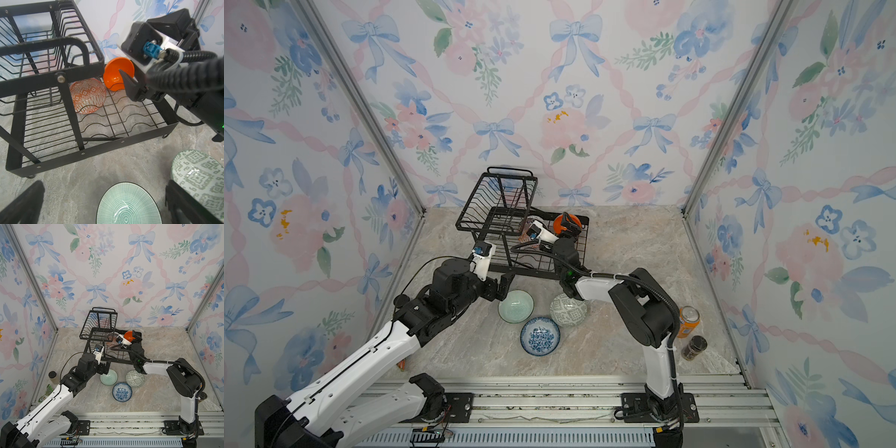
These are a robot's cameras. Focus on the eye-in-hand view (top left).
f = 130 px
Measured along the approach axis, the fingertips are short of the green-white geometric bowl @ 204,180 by 5.1 inches.
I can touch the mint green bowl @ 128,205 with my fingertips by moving 2.1 inches to the right, 7.8 inches down and 3.8 inches forward.
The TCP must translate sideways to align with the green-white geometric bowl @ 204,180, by 9.1 inches to the right.
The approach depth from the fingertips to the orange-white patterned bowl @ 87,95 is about 13.3 inches.
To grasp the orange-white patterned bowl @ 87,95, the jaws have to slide left.
